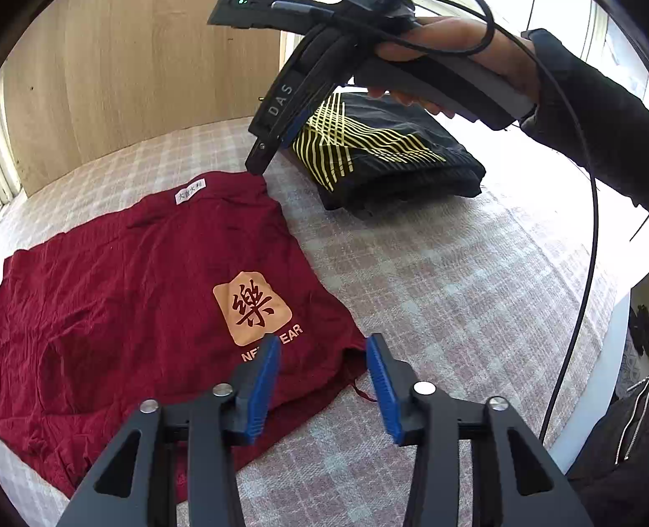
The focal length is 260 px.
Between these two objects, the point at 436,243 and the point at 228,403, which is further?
the point at 436,243

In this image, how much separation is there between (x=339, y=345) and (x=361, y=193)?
0.406 feet

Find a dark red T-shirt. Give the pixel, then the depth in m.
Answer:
(132, 281), 0.169 m

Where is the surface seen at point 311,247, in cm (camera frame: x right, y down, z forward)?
(-1.1, -1.4, 22.1)

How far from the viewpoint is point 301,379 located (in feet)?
0.489

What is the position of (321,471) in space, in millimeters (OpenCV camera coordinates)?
(-2, 126, 118)

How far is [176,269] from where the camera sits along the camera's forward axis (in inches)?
7.21

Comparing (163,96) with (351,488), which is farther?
(163,96)

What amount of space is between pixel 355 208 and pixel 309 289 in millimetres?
111

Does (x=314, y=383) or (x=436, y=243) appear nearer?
(x=314, y=383)

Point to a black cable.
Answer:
(589,282)

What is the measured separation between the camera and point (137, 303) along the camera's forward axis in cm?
16.0

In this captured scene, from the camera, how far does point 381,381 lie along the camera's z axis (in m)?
0.084

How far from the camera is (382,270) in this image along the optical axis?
216 mm

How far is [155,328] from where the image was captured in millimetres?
152

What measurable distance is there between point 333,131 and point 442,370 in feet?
0.815

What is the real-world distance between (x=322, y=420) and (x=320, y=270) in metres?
0.116

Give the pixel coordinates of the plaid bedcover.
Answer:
(452,290)

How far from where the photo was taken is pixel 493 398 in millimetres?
62

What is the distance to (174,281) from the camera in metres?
0.176
